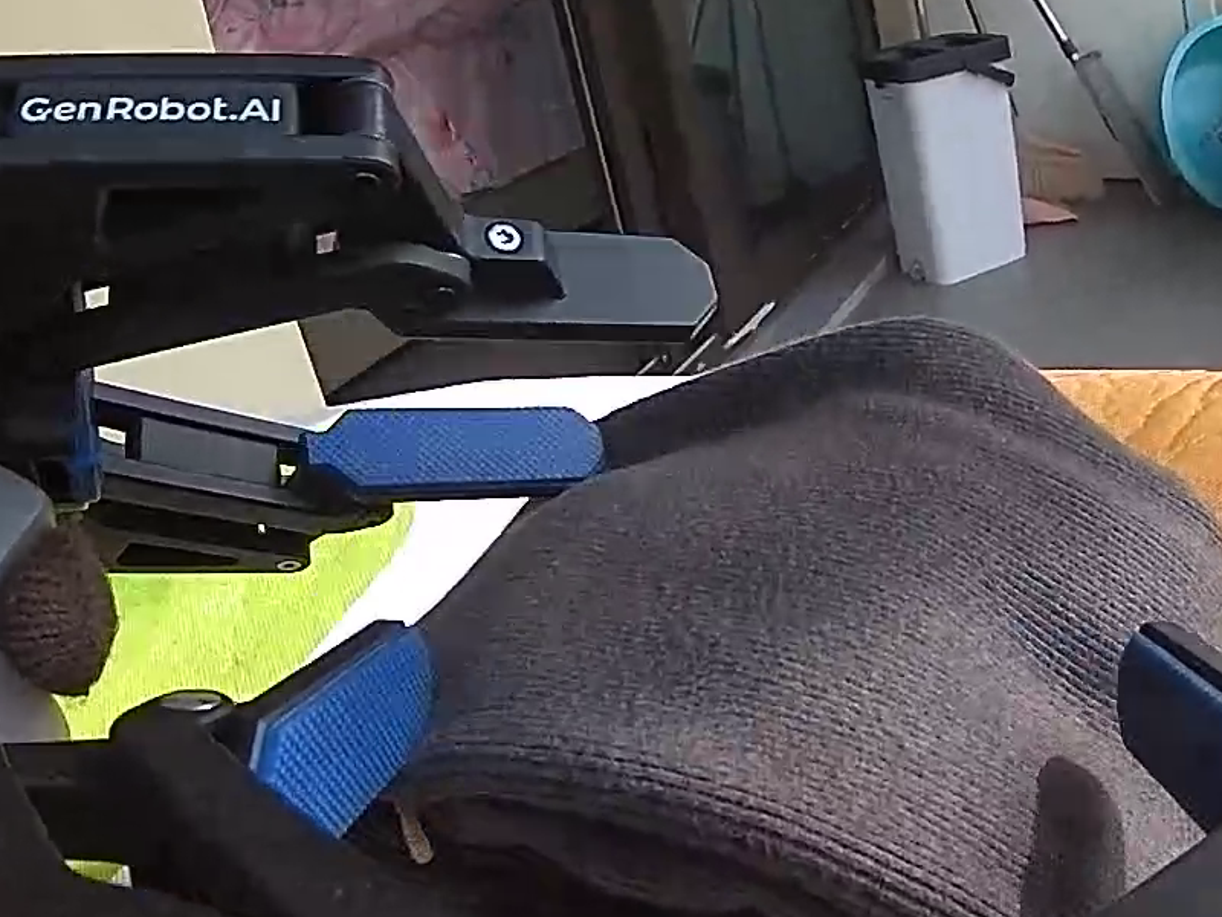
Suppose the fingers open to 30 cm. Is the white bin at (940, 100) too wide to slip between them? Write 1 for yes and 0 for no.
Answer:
0
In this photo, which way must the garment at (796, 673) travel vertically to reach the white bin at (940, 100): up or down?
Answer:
Up.
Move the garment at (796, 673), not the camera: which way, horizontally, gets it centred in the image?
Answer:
Left.
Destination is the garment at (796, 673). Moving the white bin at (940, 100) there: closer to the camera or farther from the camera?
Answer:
Closer.
